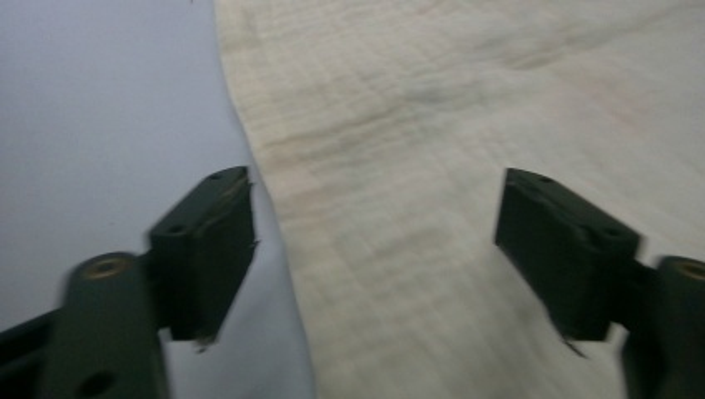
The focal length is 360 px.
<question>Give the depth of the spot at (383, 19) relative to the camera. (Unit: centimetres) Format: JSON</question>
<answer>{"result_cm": 17.7}</answer>
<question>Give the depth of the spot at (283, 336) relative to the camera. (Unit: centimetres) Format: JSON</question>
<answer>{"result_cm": 11.5}</answer>
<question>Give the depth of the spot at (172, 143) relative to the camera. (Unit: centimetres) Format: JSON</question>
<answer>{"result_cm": 15.1}</answer>
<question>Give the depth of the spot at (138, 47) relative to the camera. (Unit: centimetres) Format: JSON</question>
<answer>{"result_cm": 18.0}</answer>
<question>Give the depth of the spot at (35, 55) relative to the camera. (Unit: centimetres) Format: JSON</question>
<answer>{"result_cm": 18.1}</answer>
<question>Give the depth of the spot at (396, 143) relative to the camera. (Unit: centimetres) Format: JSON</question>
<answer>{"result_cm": 14.5}</answer>
